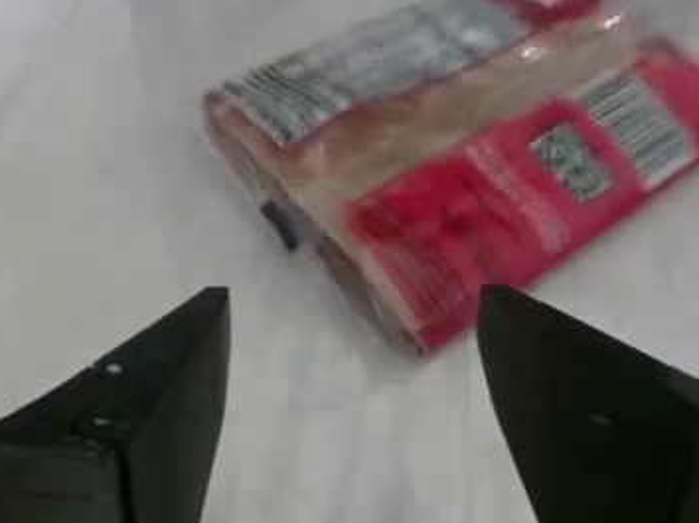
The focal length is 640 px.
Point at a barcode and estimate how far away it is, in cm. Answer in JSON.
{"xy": [624, 105], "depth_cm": 19.4}
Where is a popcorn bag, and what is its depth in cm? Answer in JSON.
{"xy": [449, 141], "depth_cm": 17.8}
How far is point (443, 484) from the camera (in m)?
0.14
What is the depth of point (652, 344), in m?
0.16
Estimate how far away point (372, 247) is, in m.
0.15
